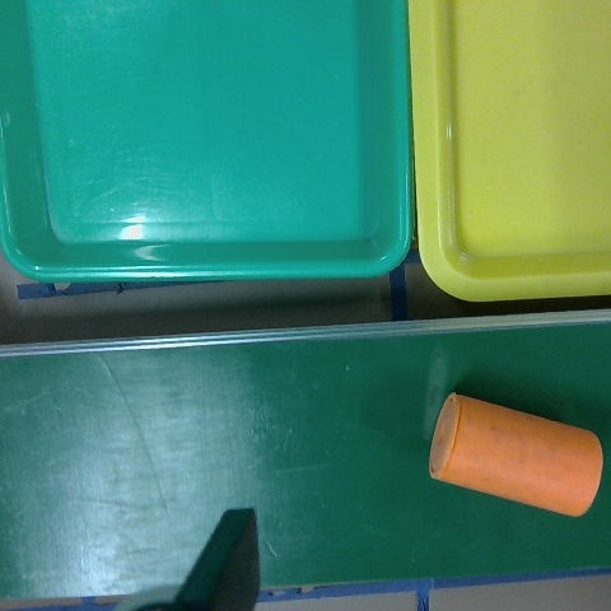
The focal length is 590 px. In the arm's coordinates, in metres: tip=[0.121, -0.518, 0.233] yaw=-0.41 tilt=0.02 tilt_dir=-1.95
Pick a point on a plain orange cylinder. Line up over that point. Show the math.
Plain orange cylinder: at (521, 457)
Where the gripper would land: (411, 368)
Offset right in the image: about 0.055 m
Offset up in the image: about -0.043 m
Image right, in the arm's axes = (cos(yaw), sin(yaw)) = (cos(-0.41), sin(-0.41)) = (0.917, -0.399)
Image up, in the arm's axes = (-sin(yaw), cos(yaw)) = (0.399, 0.917)
Move = offset right * image right + offset up * image up = 0.055 * (0.917, -0.399) + (-0.043) * (0.399, 0.917) = (0.033, -0.061) m
Goal = tip + move = (0.121, -0.518) + (0.033, -0.061) = (0.154, -0.579) m
Distance to move = sqrt(0.033^2 + (-0.061)^2) = 0.069 m
Lined up before moving (within 0.02 m)? 0.069 >= 0.02, so no
